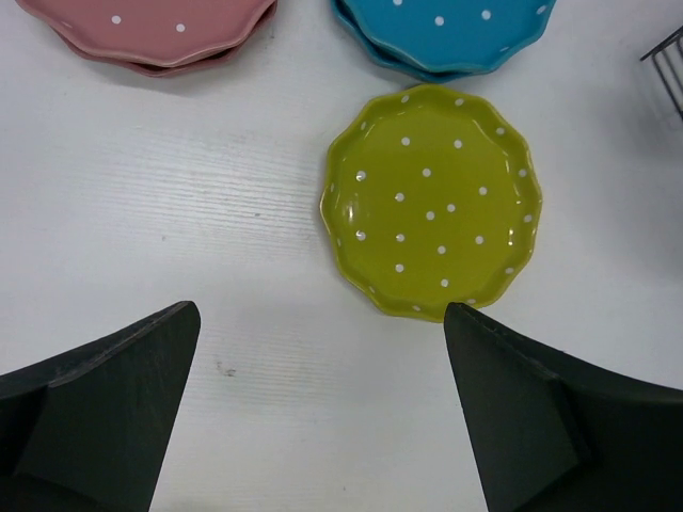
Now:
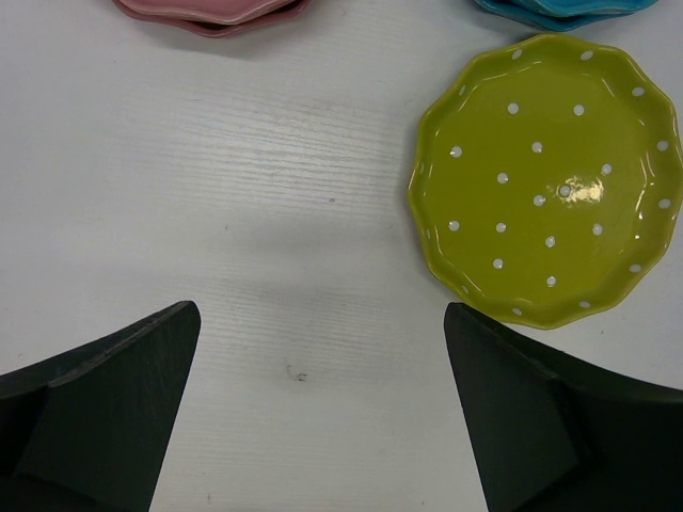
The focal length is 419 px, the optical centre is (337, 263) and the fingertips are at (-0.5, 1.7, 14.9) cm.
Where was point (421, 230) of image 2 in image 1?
[333, 240]
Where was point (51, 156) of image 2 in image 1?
out of view
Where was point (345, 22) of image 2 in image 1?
[267, 69]
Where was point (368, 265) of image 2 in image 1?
[289, 270]
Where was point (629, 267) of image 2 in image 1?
[504, 269]
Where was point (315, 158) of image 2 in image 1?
[242, 179]
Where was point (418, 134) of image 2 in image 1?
[328, 161]
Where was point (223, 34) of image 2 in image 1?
[163, 75]
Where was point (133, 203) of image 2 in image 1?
[78, 216]
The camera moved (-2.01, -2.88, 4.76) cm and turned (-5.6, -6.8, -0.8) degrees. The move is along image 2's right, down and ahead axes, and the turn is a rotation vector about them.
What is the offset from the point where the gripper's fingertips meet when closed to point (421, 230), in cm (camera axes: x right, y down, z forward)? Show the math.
In image 1: (333, 240)
Lens distortion: small
With the camera's turn undone = (333, 240) rotated by (5.6, 6.8, 0.8) degrees = (384, 199)
Shift in x = 384 − 421 = -37 px
Pixels from centre = 384 − 337 = 47 px
Depth = (focal length × move right − pixels from centre × move ahead) ÷ shift = (419 × (-2.01) − 47 × 4.76) ÷ (-37) = (-842.19 − 223.72) ÷ (-37) = -1065.91 ÷ (-37) = 28.8 cm
Right of the camera = (x − centre x) × depth ÷ focal length = (421 − 337) × 28.8 ÷ 419 = 5.8 cm
Down from the camera = (y − centre y) × depth ÷ focal length = (230 − 263) × 28.8 ÷ 419 = -2.3 cm
From the fingertips = (right, down, depth) − fingertips = (5.8, -2.3, 28.8) − (-0.5, 1.7, 14.9) = (6.3, -4.0, 13.9) cm
Between the fingers? no
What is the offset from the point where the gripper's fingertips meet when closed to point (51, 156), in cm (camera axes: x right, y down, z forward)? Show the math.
In image 1: out of view, so can't triangulate
Estimated depth ≈ 27.1 cm
Right of the camera ≈ -18.8 cm
Down from the camera ≈ -7.0 cm
From the fingertips = (right, down, depth) − fingertips = (-18.8, -7.0, 27.1) − (-0.5, 1.7, 14.9) = (-18.3, -8.7, 12.2) cm
Between the fingers? no
